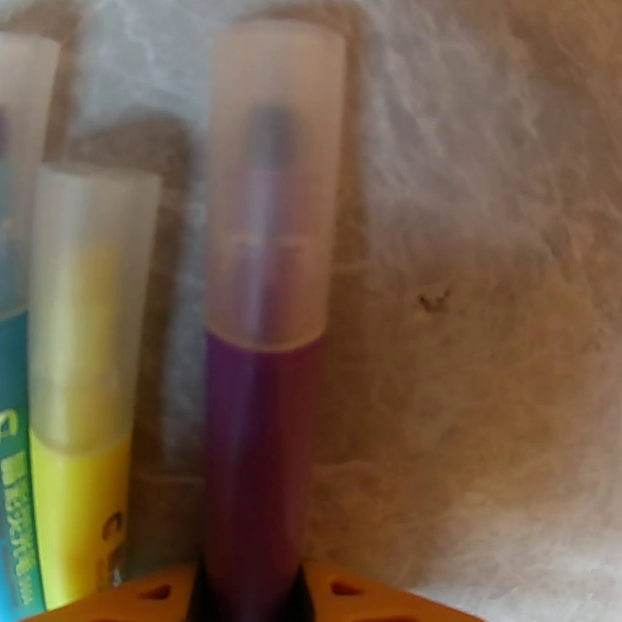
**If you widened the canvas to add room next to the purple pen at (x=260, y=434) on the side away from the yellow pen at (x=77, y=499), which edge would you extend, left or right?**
Right.

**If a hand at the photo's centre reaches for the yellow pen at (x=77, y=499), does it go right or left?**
Left.

